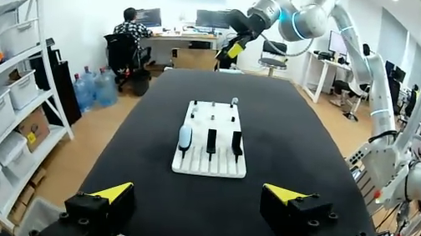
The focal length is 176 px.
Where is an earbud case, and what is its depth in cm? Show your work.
Location: (185, 137)
Edges: (183, 151), (186, 124)
Span in pixels = √((186 - 183)² + (151 - 124)²) = 27 px
Real span ≈ 5.8 cm
Distance from the camera = focal length · real span / span in pixels = 176 · 5.8 / 27 = 37.8 cm
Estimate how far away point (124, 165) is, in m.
0.366
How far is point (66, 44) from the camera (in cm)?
155.3
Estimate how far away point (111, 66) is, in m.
2.066
